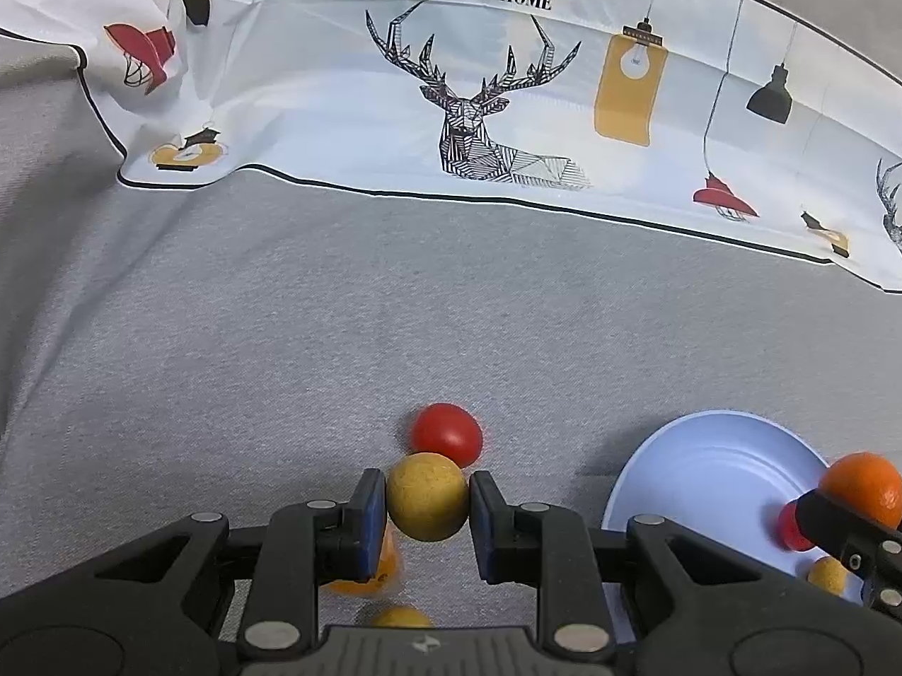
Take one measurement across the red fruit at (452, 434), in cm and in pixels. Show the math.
Real span ≈ 3.4 cm
Edge pixels: (414, 421), (481, 444)
Span in the image = √((481 - 414)² + (444 - 421)²) = 71 px
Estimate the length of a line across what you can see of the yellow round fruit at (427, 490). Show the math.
Real span ≈ 2.5 cm
Edge pixels: (427, 452), (427, 541)
Span in the image = 541 - 452 = 89 px
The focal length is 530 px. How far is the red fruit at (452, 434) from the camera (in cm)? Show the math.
Distance from the camera = focal length · real span / span in the image = 530 · 3.4 / 71 = 25.4 cm
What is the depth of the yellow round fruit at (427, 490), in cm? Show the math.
Distance from the camera = focal length · real span / span in the image = 530 · 2.5 / 89 = 14.9 cm
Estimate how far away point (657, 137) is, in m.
0.47
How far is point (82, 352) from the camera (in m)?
0.25
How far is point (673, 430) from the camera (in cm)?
25.9
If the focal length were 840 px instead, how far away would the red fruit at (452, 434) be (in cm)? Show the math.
Distance from the camera = focal length · real span / span in the image = 840 · 3.4 / 71 = 40.2 cm
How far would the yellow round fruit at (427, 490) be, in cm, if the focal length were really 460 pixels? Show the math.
Distance from the camera = focal length · real span / span in the image = 460 · 2.5 / 89 = 12.9 cm
